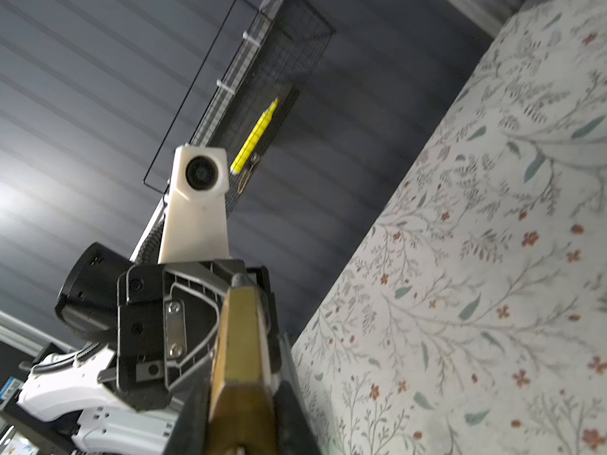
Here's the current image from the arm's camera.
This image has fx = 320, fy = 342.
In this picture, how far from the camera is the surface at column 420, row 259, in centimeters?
50.4
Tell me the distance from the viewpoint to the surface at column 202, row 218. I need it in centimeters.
20.3
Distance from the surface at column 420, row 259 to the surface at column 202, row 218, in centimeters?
38.2
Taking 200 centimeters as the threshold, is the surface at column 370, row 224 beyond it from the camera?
no
